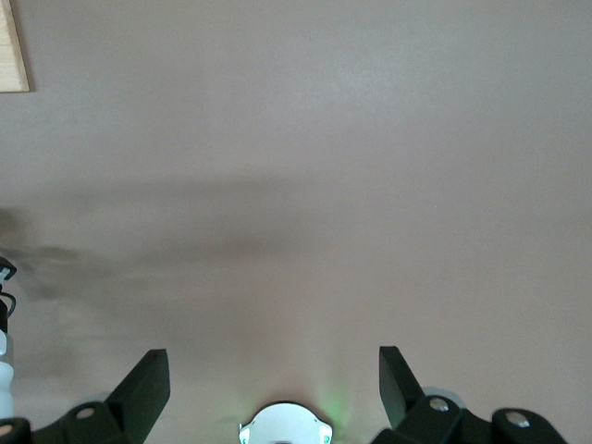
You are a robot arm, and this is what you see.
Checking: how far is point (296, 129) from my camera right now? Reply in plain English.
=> Its depth is about 0.572 m.
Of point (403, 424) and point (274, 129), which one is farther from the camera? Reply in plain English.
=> Point (274, 129) is further away.
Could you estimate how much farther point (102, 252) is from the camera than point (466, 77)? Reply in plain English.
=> Approximately 0.083 m.
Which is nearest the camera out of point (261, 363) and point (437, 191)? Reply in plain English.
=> Point (437, 191), it seems.
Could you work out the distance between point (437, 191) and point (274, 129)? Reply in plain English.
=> About 0.288 m, straight-line.
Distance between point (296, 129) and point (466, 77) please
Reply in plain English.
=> About 0.275 m, straight-line.
